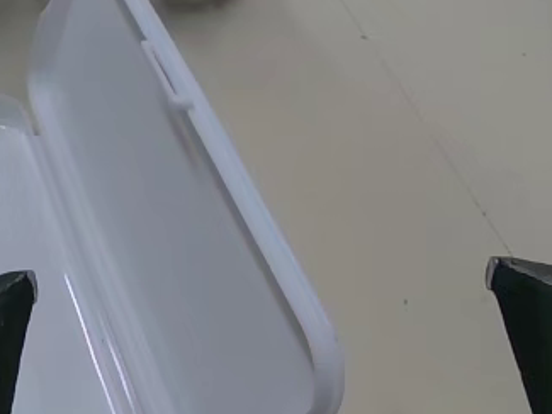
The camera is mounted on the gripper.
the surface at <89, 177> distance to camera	24.7 centimetres.
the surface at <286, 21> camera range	36.8 centimetres.
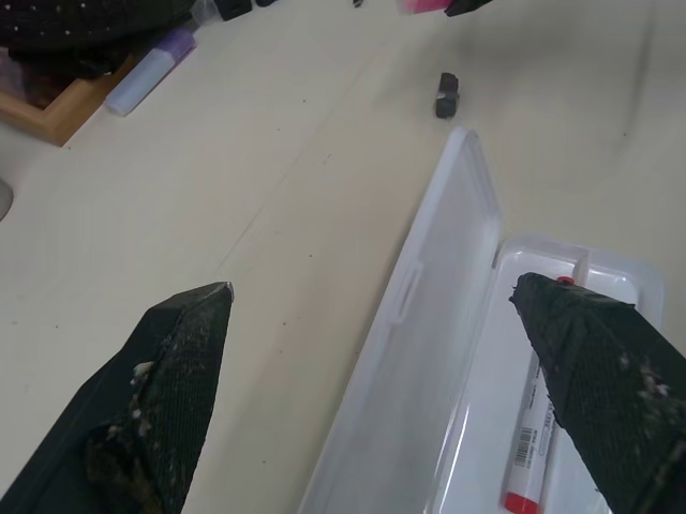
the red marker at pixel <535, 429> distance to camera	20.2 centimetres.
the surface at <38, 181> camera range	38.5 centimetres.
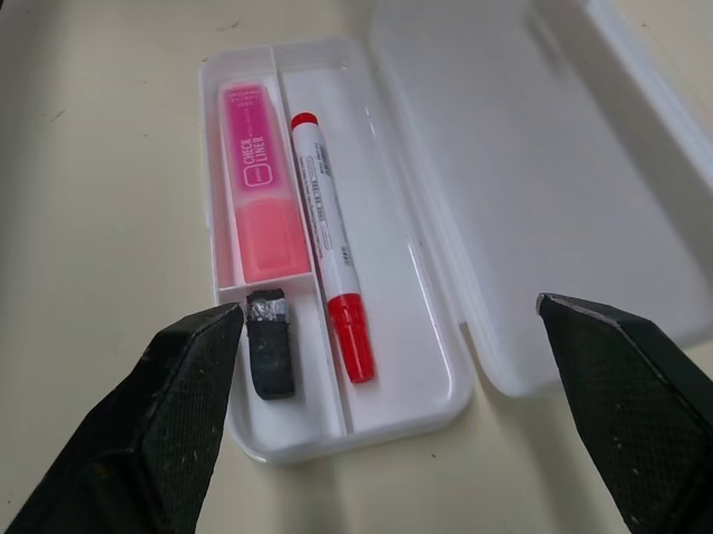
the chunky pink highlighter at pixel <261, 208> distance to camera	18.3 centimetres.
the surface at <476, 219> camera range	17.0 centimetres.
